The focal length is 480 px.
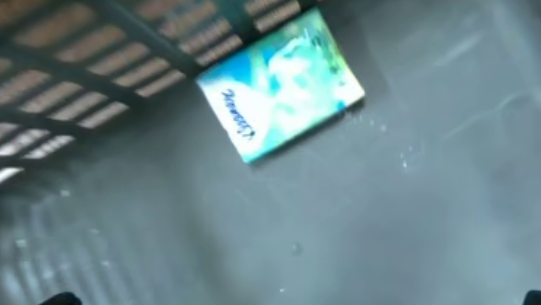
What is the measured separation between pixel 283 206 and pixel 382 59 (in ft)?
0.330

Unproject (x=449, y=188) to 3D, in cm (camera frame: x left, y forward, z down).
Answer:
(-10.0, 25.8, 2.0)

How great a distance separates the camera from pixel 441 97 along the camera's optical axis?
258 millimetres

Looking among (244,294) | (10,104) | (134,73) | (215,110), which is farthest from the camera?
(244,294)

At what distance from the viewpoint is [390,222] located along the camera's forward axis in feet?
0.864

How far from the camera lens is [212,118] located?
0.276 meters

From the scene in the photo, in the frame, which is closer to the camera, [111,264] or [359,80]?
[359,80]

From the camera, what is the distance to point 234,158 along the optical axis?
0.275 m

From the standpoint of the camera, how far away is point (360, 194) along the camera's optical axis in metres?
0.266

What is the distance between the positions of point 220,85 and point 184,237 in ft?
0.307

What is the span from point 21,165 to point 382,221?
0.665ft

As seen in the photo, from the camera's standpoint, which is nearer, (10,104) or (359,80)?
(10,104)

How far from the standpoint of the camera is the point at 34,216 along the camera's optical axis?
29.3 cm

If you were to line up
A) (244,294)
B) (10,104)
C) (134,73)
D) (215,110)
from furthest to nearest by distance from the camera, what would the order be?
1. (244,294)
2. (215,110)
3. (134,73)
4. (10,104)

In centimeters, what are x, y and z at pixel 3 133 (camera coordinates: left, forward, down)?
(12.1, 22.3, -0.9)

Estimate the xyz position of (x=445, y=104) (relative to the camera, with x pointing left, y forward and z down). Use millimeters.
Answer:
(-98, 258, -27)

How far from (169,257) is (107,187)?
0.182 feet

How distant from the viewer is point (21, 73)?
183 mm

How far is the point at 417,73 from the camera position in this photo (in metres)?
0.260

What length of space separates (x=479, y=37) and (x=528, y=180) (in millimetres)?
84

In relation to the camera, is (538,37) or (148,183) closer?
(538,37)

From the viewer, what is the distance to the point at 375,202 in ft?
0.867

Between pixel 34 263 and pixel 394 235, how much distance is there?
21.6 cm
